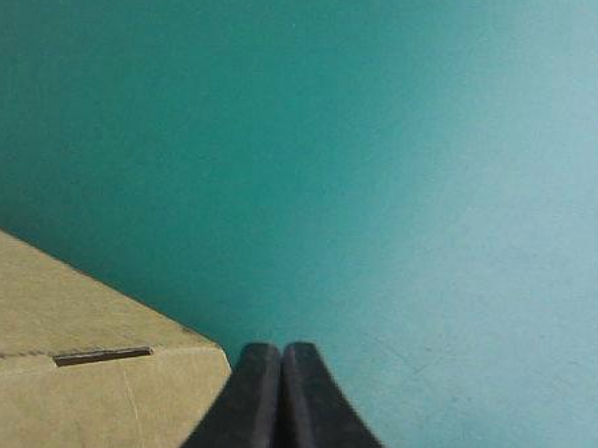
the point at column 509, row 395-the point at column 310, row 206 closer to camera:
The point at column 509, row 395.
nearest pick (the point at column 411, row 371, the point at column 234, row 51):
The point at column 411, row 371.
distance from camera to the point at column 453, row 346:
37.4 cm.
